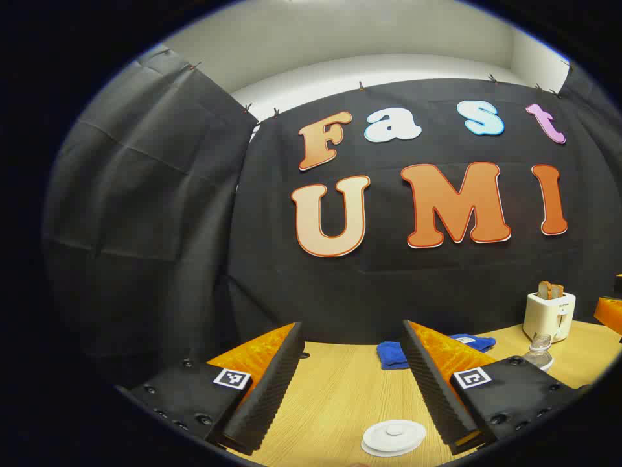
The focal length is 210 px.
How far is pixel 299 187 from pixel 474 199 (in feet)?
2.27

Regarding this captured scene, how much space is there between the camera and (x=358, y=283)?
68.3 cm

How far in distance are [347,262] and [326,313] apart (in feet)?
0.78

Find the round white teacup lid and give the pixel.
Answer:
[394,436]

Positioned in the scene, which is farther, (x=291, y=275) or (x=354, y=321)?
(x=291, y=275)

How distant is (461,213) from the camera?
52.8 cm

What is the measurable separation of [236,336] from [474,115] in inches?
60.19

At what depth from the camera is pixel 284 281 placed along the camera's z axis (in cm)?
82.4

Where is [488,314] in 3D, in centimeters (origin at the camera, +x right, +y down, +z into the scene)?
(56.3, 31.0, 44.2)

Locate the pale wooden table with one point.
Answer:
(337,395)

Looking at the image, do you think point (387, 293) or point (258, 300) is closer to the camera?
point (387, 293)

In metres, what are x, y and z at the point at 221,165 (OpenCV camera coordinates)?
(-0.447, -0.364, 0.893)

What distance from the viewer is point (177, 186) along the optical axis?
677 millimetres

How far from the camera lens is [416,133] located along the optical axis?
2.130 feet

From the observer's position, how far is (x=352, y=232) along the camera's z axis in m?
0.72

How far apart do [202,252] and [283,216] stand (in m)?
0.39

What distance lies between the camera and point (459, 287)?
1.683 feet

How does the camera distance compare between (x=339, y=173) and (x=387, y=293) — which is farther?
(x=339, y=173)

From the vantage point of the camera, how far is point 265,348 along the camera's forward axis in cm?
10.4
